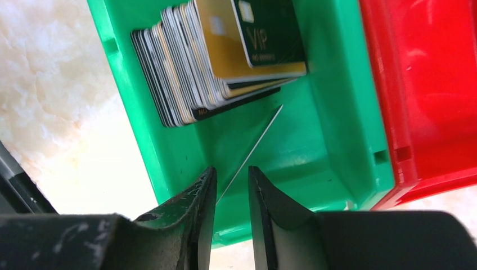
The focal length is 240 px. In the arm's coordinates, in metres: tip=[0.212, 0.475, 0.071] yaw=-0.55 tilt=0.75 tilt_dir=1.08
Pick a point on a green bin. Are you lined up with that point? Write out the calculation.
Green bin: pixel (332, 112)
Spot straight below the gripper: (236, 154)
Error right in the image ≈ 0.060 m
Error up in the image ≈ 0.036 m
Image right, in the arm's axes = (cos(yaw), sin(yaw)) = (cos(-0.55), sin(-0.55)) = (0.853, -0.523)
Image up, in the arm's axes = (-sin(yaw), cos(yaw)) = (0.523, 0.853)
Move = error right × image right + error up × image up = 0.060 × (0.853, -0.523) + 0.036 × (0.523, 0.853) = (0.070, -0.001) m
New position = tip + move = (0.212, 0.475) + (0.070, -0.001) = (0.282, 0.474) m
Distance to move = √(0.070² + (-0.001)²) = 0.070 m
Lined up (within 0.02 m)? 0.070 ≥ 0.02, so no
